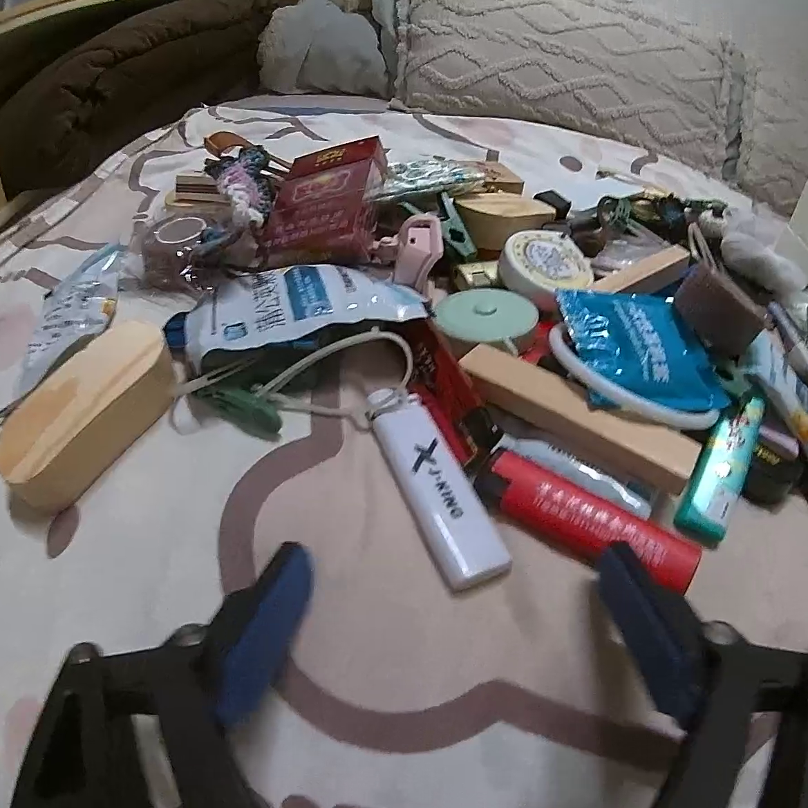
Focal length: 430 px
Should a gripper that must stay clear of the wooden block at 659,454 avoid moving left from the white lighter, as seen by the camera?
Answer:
No.
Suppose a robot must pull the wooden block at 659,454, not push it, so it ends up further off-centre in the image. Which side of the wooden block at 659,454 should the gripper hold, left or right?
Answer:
Right.
